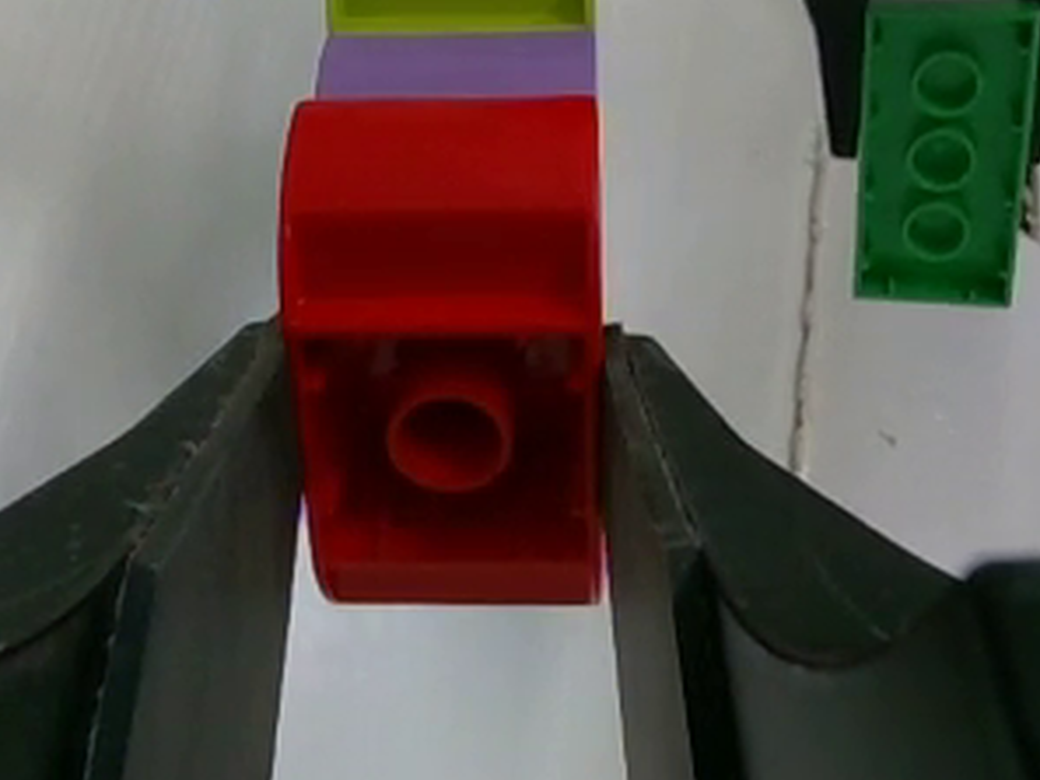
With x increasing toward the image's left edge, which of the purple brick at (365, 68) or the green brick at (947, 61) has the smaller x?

The green brick.

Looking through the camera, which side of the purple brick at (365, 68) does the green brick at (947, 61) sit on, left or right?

Right.

